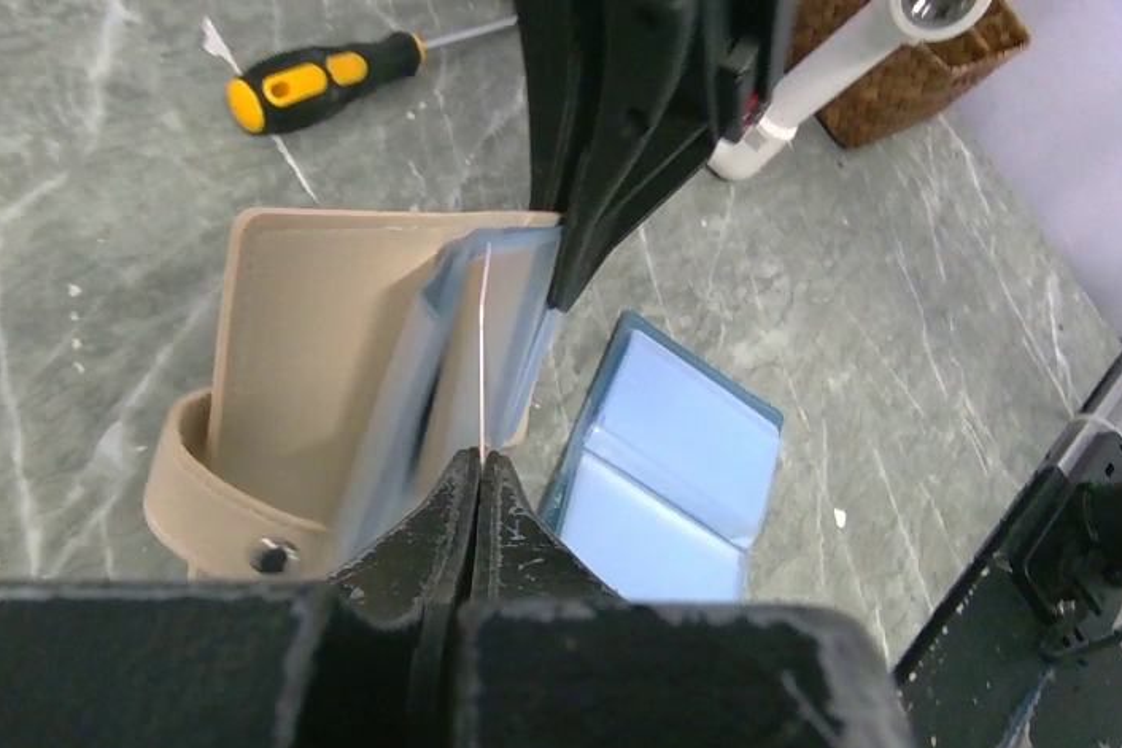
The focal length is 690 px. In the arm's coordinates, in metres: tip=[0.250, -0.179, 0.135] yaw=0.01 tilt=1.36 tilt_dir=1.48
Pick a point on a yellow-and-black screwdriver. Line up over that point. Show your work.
Yellow-and-black screwdriver: pixel (307, 80)
Going straight down, the gripper lands at: (356, 565)
Error right in the picture ≈ -0.050 m
Error up in the picture ≈ 0.189 m
Picture right, in the arm's axes = (cos(yaw), sin(yaw)) = (cos(0.01), sin(0.01)) = (1.000, 0.010)
Picture up, in the arm's axes = (-sin(yaw), cos(yaw)) = (-0.010, 1.000)
Move = error right × picture right + error up × picture up = -0.050 × (1.000, 0.010) + 0.189 × (-0.010, 1.000) = (-0.052, 0.189) m
Goal = tip + move = (0.250, -0.179) + (-0.052, 0.189) = (0.198, 0.010) m
Distance to move = √((-0.052)² + 0.189²) = 0.196 m
Lined up before the move (within 0.02 m)? 0.196 ≥ 0.02, so no
